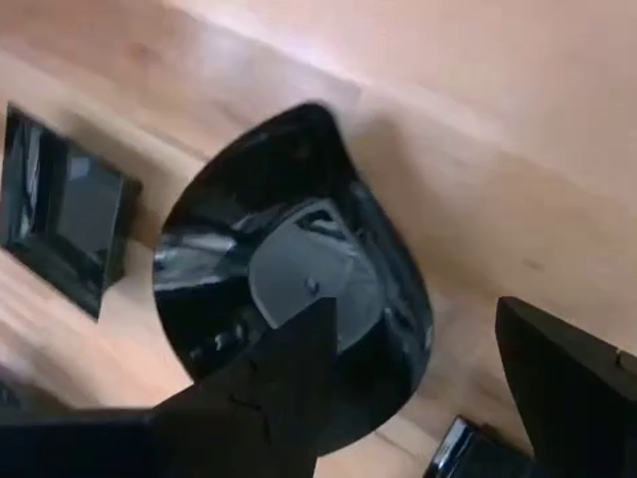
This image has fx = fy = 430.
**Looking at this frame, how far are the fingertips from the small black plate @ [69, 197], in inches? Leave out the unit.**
5.8

